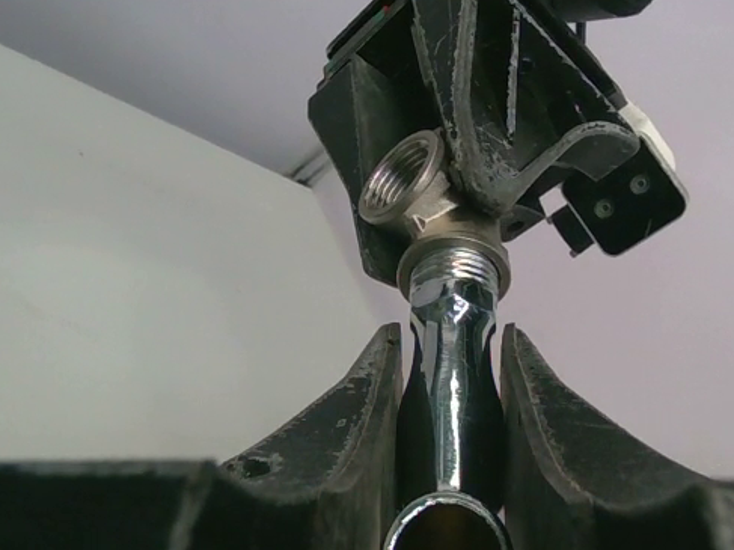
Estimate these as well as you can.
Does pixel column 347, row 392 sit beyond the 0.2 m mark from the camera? No
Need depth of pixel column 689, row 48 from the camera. 0.749 m
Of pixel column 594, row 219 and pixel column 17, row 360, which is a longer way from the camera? Pixel column 17, row 360
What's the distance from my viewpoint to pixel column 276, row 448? 0.085 m
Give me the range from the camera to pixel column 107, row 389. 0.486 m
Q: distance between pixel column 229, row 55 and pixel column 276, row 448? 0.811 m
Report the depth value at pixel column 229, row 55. 0.826 m
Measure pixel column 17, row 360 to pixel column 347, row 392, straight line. 0.407 m
